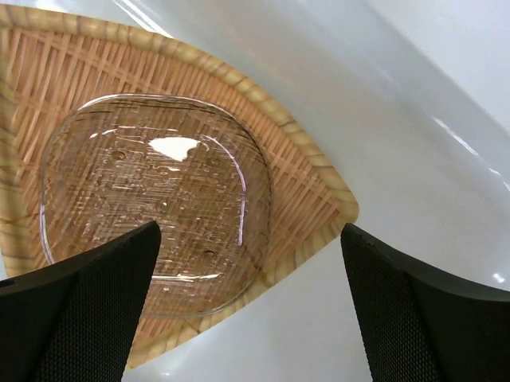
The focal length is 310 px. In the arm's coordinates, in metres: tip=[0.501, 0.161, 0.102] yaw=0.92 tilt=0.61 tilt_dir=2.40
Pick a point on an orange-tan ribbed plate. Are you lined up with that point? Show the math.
Orange-tan ribbed plate: pixel (64, 61)
Going straight down, the gripper lands at: (248, 194)
Gap right in the image ≈ -0.104 m
Gap up in the image ≈ 0.082 m
Image right, in the arm's axes = (cos(yaw), sin(yaw)) = (cos(0.92), sin(0.92)) = (0.606, 0.796)
Image up, in the arm's axes = (-sin(yaw), cos(yaw)) = (-0.796, 0.606)
Move = gap right · image right + gap up · image up = -0.104 · (0.606, 0.796) + 0.082 · (-0.796, 0.606) = (-0.128, -0.033) m
Target = tip + move = (0.501, 0.161) + (-0.128, -0.033) = (0.373, 0.128) m
Distance to move = √((-0.128)² + (-0.033)²) = 0.132 m
Lined up (within 0.02 m)? 0.132 ≥ 0.02, so no
